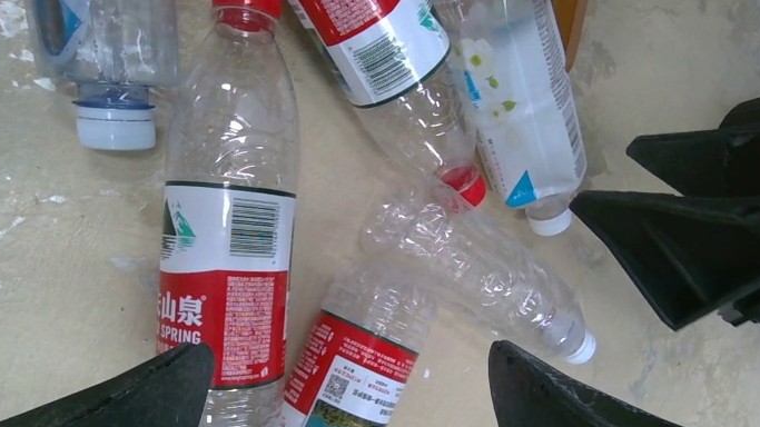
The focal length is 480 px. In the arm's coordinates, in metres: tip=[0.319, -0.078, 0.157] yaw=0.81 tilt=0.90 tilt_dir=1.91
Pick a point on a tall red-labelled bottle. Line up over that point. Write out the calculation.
Tall red-labelled bottle: at (232, 171)
Spot straight below the gripper: (266, 312)
Offset right in the picture: about -0.014 m
Offset up in the picture: about 0.063 m
Picture right, in the arm's axes = (cos(yaw), sin(yaw)) = (cos(0.81), sin(0.81)) = (0.689, 0.724)
Picture up, in the arm's axes = (-sin(yaw), cos(yaw)) = (-0.724, 0.689)
Move = offset right * picture right + offset up * picture up = -0.014 * (0.689, 0.724) + 0.063 * (-0.724, 0.689) = (-0.055, 0.033) m
New position = tip + move = (0.319, -0.078) + (-0.055, 0.033) = (0.264, -0.045) m
Length of the move = sqrt((-0.055)^2 + 0.033^2) = 0.064 m
Already lined up (within 0.02 m)? 0.064 >= 0.02, so no
